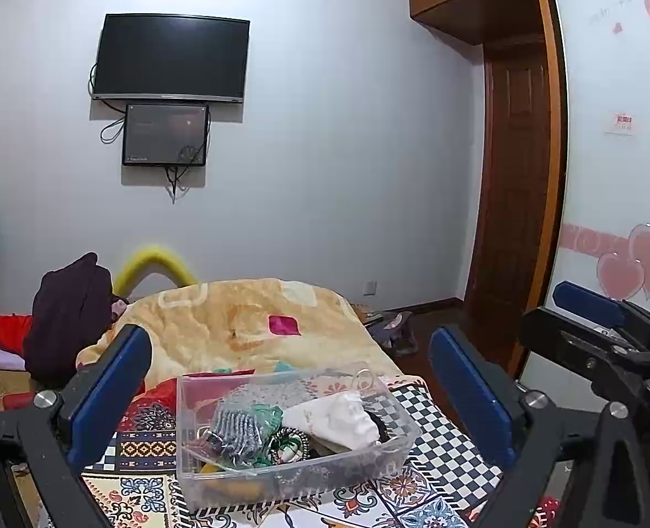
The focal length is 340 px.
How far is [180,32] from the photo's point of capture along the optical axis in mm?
1202

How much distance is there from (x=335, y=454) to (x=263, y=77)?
1.679 meters

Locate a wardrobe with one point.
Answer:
(634, 151)

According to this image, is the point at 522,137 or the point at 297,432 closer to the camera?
the point at 297,432

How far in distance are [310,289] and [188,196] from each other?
85.2cm

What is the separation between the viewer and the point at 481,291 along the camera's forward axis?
237.4cm

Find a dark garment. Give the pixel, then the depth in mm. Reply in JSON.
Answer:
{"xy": [71, 311], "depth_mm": 738}

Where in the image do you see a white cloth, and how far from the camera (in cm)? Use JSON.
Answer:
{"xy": [341, 419], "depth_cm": 35.5}

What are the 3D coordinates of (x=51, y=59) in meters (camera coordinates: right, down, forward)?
(-1.306, -0.958, 1.000)

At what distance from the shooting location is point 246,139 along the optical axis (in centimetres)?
157.8

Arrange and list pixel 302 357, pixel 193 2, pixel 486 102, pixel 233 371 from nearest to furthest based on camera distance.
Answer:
1. pixel 233 371
2. pixel 302 357
3. pixel 193 2
4. pixel 486 102

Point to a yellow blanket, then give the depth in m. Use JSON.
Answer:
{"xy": [236, 322], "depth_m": 0.900}

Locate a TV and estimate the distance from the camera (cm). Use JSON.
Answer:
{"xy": [173, 57], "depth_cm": 123.2}

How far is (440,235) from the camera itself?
7.671ft

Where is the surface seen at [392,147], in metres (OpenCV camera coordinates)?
(0.424, -0.701, 1.961)

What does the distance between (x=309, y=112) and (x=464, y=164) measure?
126.7 cm

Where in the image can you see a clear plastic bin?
(363,474)

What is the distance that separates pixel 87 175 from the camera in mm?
1280

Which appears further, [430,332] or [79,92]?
[430,332]

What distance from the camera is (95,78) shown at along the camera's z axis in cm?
110.3

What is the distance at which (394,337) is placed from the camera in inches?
71.04

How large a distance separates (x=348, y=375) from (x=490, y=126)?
2.341 m

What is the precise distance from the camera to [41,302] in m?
0.740
